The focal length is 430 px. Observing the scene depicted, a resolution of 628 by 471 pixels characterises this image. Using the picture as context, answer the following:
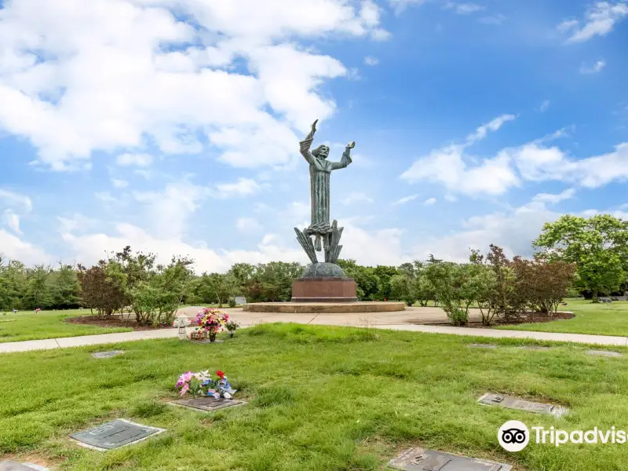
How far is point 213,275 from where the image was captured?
27217 millimetres

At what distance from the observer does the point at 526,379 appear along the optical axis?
4.96 m

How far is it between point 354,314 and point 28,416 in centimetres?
1373

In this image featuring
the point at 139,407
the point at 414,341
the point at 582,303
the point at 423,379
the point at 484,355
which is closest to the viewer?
the point at 139,407

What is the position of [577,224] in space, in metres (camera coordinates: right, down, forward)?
(21.71, -0.86, 35.24)

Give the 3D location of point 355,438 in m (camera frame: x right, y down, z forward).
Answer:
(0.32, 1.55, 3.28)

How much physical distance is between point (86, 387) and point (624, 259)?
40.1 metres

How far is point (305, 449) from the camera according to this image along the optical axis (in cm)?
307

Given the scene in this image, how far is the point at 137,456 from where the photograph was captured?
3.00m

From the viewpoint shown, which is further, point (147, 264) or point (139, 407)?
point (147, 264)

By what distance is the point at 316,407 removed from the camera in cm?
397

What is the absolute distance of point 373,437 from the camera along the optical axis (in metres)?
3.33

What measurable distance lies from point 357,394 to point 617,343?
6.23 meters

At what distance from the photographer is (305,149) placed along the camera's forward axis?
21.6 m

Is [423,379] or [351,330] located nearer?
[423,379]

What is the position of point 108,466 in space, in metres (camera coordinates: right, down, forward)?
(-1.36, 1.54, 2.89)

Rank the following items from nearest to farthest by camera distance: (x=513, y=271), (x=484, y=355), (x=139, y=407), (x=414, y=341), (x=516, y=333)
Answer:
1. (x=139, y=407)
2. (x=484, y=355)
3. (x=414, y=341)
4. (x=516, y=333)
5. (x=513, y=271)

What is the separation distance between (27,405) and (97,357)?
2.78 meters

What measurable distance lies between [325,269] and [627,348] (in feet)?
47.2

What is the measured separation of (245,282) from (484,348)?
23.7m

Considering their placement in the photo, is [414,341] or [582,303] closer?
[414,341]

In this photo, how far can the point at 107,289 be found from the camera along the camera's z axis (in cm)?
1406

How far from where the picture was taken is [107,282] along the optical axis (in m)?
13.6
